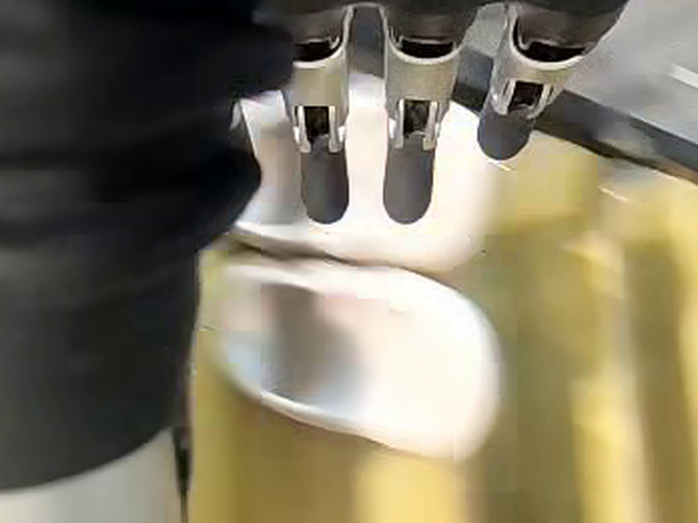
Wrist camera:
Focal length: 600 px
Prompt: How much distance separates the camera from point (141, 279)? Tell me briefly.
Response: Point (141, 279) appears at a camera distance of 59 mm.

Prompt: Work out which of point (692, 121) and point (141, 479) is closer to the camera. Tell me briefly.
Response: Depth-wise, of point (692, 121) and point (141, 479), the nearer is point (141, 479).

Prompt: Could you figure out which of point (500, 85) and point (99, 501) is farther away? Tell me briefly.
Response: Of the two, point (500, 85) and point (99, 501), the farther is point (500, 85).

Prompt: How far does point (99, 501) sit from point (500, 85)? Tell me briefly.
Response: The distance from point (500, 85) to point (99, 501) is 112 mm.

Prompt: At what distance from the camera does point (103, 467) appear? Tell me briefly.
Response: From the lens, point (103, 467) is about 63 mm away.

Prompt: Any idea how far point (103, 467) is from point (11, 99)? Tell me briefly.
Response: Between point (103, 467) and point (11, 99), the distance is 37 mm.

Prompt: i need the depth for point (11, 99)
Tell me briefly.
Response: Along the camera's viewing axis, point (11, 99) is 45 mm out.

